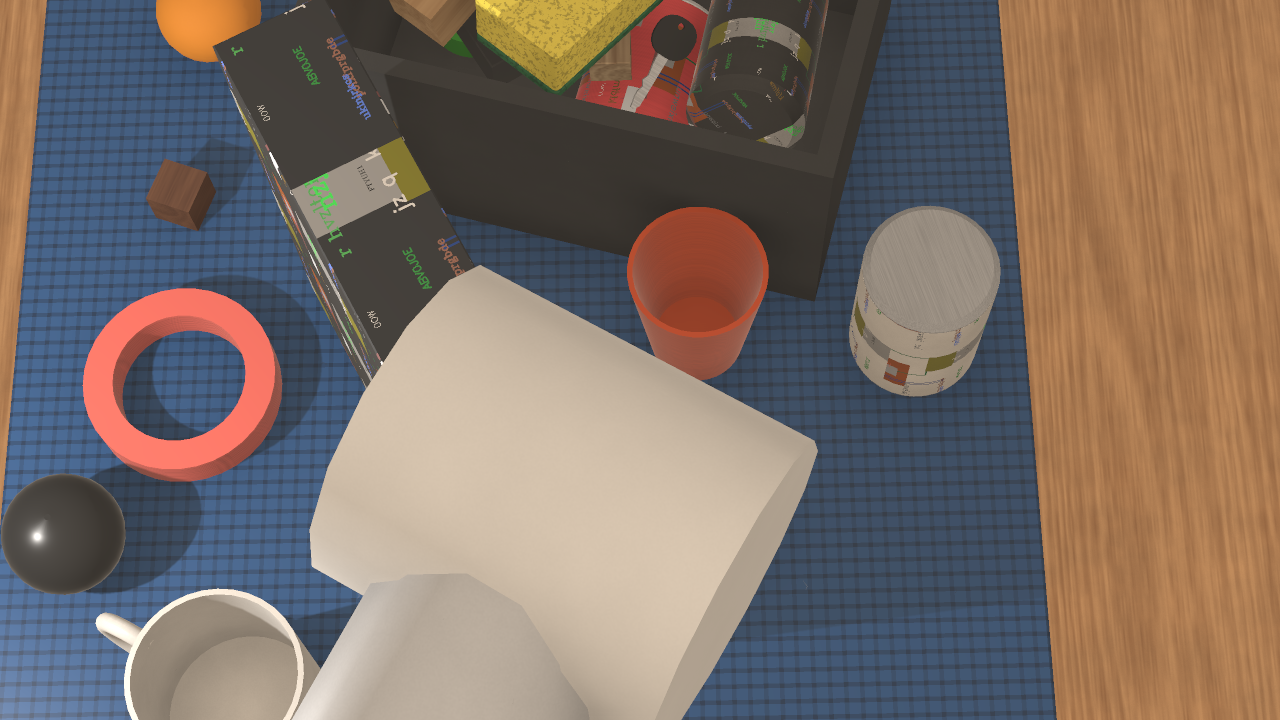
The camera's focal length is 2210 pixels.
**Question:** distance from camera to the cup at column 697, row 287?
**Answer:** roughly 1.28 m

**Question:** How far into the scene is the cube at column 181, row 194, counting from the camera?
**Answer:** roughly 1.30 m

**Question:** Estimate the distance that separates the key at column 666, row 49 and the cup at column 697, row 287.
**Answer:** roughly 0.14 m

**Question:** I'd like the distance from the camera to the key at column 666, row 49.
**Answer:** roughly 1.25 m

**Question:** In this picture, how far from the camera is the spot at column 769, row 54?
**Answer:** roughly 1.21 m

**Question:** what is distance of the spot at column 677, row 306 to the camera
**Answer:** roughly 1.29 m

